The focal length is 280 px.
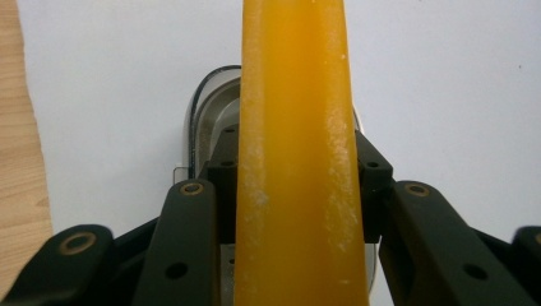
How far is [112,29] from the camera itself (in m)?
0.177

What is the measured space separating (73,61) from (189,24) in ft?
0.246

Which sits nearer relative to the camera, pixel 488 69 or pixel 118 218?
pixel 118 218

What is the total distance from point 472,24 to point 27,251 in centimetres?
35.6

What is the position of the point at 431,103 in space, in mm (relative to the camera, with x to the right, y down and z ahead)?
(122, -37, 208)

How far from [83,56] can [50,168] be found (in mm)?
71

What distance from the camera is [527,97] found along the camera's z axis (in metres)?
0.225

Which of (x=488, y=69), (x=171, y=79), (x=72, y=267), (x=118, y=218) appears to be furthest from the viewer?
(x=488, y=69)

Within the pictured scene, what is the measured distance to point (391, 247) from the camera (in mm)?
77

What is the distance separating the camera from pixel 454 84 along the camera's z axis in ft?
0.705

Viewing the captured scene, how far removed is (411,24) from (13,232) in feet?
0.998

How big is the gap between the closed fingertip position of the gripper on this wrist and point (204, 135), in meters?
0.050

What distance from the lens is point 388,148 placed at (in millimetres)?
194

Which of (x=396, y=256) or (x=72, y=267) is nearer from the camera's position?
(x=72, y=267)

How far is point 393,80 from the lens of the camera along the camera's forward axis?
20.6cm

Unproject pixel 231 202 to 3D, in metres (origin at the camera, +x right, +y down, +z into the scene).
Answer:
(-0.012, 0.015, 0.084)

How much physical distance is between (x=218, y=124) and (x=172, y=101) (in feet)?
0.160

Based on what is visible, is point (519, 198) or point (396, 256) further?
point (519, 198)

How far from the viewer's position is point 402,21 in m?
0.218

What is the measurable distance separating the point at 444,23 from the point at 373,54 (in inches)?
2.95

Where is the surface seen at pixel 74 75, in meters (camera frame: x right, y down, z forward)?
(-0.119, -0.047, 0.167)

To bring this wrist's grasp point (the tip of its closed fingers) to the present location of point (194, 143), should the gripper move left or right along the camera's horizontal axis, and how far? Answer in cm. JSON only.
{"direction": "left", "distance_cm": 4.2}

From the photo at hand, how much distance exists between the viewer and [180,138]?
0.561 ft

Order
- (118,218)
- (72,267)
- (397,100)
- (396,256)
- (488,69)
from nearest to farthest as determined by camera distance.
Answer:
(72,267) → (396,256) → (118,218) → (397,100) → (488,69)

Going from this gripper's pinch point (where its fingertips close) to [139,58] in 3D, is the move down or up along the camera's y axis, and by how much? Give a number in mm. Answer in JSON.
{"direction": "up", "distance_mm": 56}

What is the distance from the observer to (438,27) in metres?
0.223

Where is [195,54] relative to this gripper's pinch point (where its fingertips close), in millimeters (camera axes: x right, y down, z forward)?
(-54, -61, 75)
